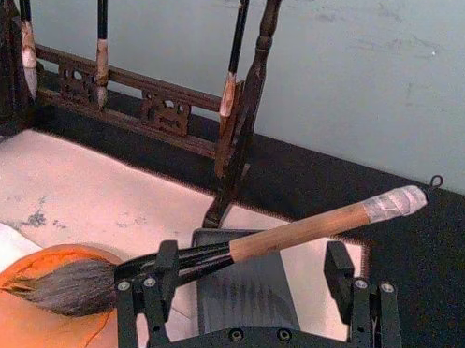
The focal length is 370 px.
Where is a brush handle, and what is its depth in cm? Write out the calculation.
Location: (400, 201)
Edges: (229, 249), (424, 195)
Span in the image = sqrt((424 - 229)^2 + (249 - 195)^2) = 202 px
True span ≈ 11.5 cm
Depth = focal length * true span / span in the image = 370 * 11.5 / 202 = 21.1 cm
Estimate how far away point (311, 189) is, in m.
0.409
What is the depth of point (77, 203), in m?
0.333
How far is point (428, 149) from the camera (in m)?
0.445
